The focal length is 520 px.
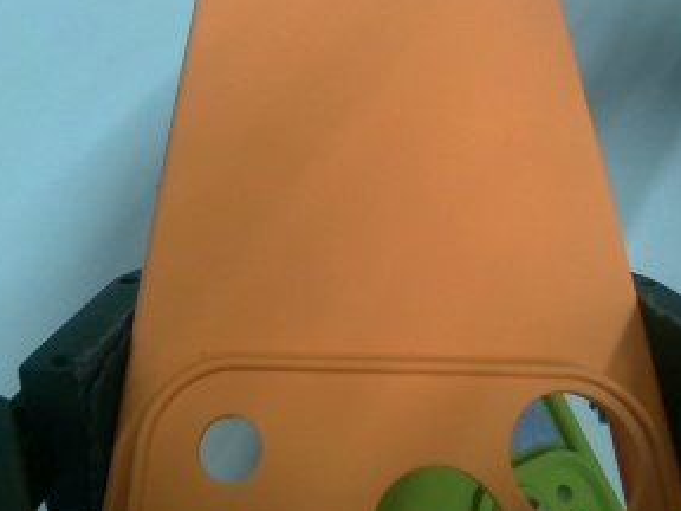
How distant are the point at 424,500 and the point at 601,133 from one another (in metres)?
0.148

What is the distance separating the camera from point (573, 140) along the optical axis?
0.082 meters

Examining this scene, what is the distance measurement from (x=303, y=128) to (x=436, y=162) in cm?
2.1

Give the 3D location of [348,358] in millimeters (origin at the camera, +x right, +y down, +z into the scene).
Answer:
(1, 13, 66)

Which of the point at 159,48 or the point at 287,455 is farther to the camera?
the point at 159,48

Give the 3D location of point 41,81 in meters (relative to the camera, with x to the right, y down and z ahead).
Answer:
(-0.108, -0.063, 0.183)

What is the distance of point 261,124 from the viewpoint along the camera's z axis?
8.0 cm

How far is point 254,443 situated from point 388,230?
98 mm

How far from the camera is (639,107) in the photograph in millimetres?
202

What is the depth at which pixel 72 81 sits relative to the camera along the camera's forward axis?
18.4 cm

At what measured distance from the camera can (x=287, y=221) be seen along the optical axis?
0.241ft

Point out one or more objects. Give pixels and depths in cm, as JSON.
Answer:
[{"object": "orange case", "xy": [377, 214], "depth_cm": 7.4}]

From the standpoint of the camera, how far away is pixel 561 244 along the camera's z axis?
7.4 centimetres

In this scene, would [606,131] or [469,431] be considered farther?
[606,131]

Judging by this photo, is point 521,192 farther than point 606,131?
No

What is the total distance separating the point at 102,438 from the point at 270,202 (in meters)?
0.038

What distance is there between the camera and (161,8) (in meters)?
0.198

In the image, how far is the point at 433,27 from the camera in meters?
0.090
